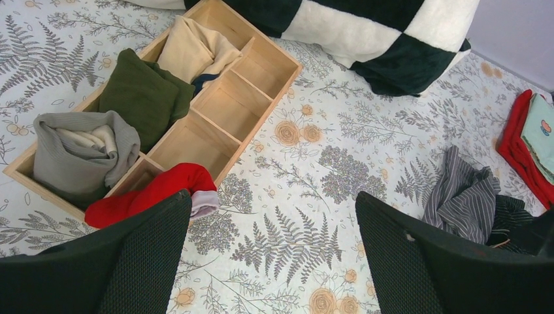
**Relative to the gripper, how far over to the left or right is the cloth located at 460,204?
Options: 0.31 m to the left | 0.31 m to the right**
0.31 m to the right

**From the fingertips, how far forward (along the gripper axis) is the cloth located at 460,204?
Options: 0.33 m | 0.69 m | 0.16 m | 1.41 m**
0.16 m

